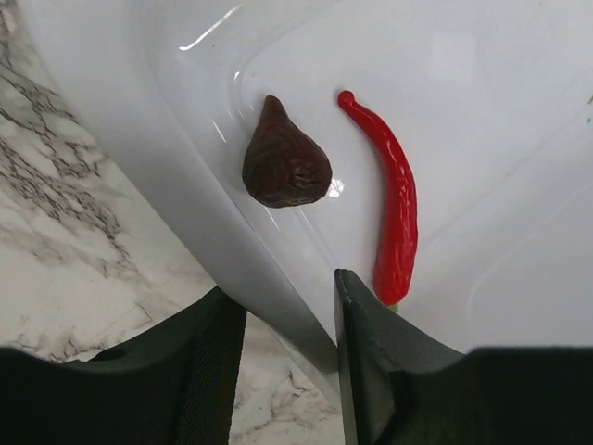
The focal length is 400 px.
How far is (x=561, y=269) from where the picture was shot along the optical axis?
0.959ft

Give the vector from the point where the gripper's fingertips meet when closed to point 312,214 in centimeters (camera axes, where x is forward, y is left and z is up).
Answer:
(12.7, -1.3, 2.6)

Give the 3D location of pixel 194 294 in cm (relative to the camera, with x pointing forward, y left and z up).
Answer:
(26.6, 6.7, -4.7)

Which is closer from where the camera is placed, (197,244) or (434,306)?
(197,244)

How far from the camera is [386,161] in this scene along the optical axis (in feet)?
0.917

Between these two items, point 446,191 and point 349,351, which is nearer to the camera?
point 349,351

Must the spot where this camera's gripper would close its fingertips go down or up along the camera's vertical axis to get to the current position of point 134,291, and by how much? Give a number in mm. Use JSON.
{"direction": "down", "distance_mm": 22}

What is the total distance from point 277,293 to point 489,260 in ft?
0.833

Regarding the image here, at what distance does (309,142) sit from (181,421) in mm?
170

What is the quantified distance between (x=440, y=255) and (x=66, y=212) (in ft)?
0.887

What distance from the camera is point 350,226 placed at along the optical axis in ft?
0.951

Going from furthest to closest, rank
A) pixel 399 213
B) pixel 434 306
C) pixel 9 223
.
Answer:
1. pixel 434 306
2. pixel 399 213
3. pixel 9 223

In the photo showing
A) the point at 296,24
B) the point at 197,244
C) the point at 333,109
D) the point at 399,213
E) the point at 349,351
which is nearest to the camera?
the point at 349,351

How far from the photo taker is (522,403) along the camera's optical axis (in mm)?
30

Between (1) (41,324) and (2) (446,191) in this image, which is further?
(2) (446,191)

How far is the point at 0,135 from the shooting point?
0.668ft

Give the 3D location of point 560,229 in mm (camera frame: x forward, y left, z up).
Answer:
(316, -214, -6)

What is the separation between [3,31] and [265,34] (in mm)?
128

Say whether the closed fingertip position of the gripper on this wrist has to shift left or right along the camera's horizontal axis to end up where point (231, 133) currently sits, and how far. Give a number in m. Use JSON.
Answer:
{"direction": "left", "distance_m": 0.037}

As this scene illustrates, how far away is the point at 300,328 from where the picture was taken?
133 mm

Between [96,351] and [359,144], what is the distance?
0.712ft

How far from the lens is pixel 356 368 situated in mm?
83

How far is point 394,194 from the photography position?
11.28 inches

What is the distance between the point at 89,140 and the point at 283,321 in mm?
158

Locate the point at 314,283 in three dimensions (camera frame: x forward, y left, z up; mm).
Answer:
(289, -13, -44)

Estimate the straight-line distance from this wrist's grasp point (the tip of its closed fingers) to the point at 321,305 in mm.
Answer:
153

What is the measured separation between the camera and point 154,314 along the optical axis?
260 mm
